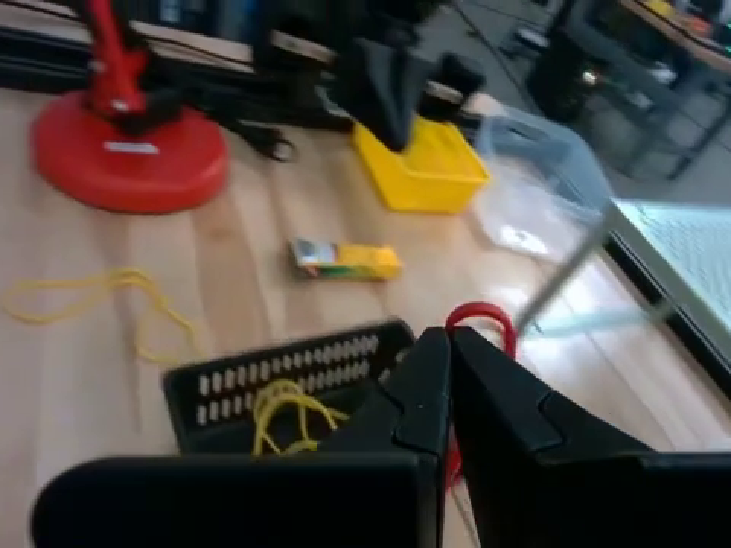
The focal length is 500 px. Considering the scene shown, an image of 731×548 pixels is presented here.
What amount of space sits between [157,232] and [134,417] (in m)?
0.156

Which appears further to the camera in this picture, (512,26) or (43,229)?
(512,26)

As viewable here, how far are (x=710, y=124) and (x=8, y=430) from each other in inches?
160.43

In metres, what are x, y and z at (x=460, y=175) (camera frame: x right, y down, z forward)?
(0.109, -0.111, 0.557)

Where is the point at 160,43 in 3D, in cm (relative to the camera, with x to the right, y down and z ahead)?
(-23.1, -26.3, 58.4)

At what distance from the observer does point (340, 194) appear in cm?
51.2

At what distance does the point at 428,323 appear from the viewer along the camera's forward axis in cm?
42.6

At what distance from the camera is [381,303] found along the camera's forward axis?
42.3 centimetres

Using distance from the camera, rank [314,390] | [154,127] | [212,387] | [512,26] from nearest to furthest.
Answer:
[212,387] < [314,390] < [154,127] < [512,26]

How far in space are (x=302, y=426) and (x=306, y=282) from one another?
13.2cm

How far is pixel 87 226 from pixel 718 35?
3.807 metres

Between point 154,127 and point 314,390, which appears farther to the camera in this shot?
point 154,127

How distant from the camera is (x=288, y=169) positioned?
513 millimetres

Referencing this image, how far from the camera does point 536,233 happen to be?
1.912 ft

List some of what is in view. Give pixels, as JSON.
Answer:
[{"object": "red rubber band", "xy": [478, 324]}]

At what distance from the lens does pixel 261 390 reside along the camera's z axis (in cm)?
30.4

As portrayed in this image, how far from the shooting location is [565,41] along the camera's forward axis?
10.435ft

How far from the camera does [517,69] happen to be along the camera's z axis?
12.080 ft
